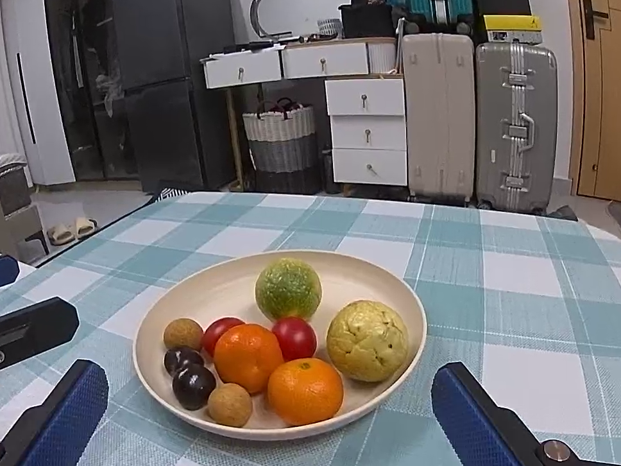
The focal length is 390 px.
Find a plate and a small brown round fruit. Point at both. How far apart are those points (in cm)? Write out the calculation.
Plate: at (221, 290), depth ~ 33.0 cm
Small brown round fruit: at (228, 403), depth ~ 19.5 cm
Difference in the image plane ~ 5.2 cm
Depth difference = 33.0 - 19.5 = 13.5 cm
Total distance = sqrt(difference in the image plane**2 + depth difference**2) = sqrt(5.2**2 + 13.5**2) = 14.5 cm
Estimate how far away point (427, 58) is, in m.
1.32
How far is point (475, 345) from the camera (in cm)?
24.2
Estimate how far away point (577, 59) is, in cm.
131.3
